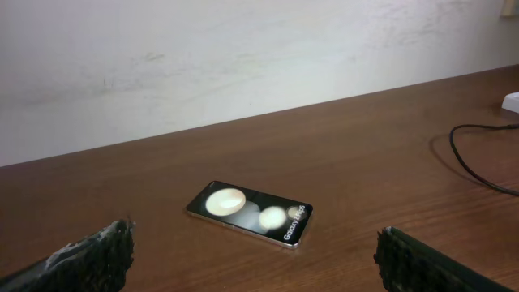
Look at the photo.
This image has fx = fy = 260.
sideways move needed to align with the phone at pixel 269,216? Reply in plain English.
Best guess: 13 millimeters right.
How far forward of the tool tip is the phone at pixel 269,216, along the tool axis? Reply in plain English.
About 193 millimeters along the axis.
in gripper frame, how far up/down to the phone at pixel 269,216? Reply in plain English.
It's 156 millimeters down.
